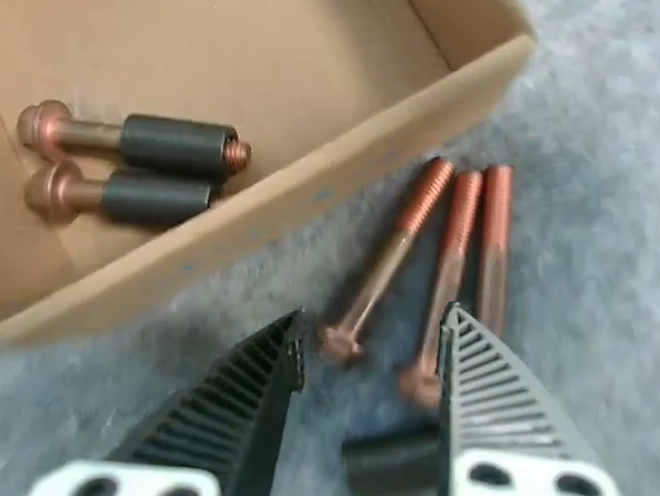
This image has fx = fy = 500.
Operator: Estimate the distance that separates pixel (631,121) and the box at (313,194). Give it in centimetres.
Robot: 11.8 cm
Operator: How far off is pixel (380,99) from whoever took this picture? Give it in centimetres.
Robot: 17.9 cm
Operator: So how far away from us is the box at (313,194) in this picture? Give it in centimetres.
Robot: 14.6 cm
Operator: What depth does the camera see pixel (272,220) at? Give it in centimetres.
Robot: 15.1 cm
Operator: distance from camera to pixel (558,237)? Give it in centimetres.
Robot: 17.2 cm
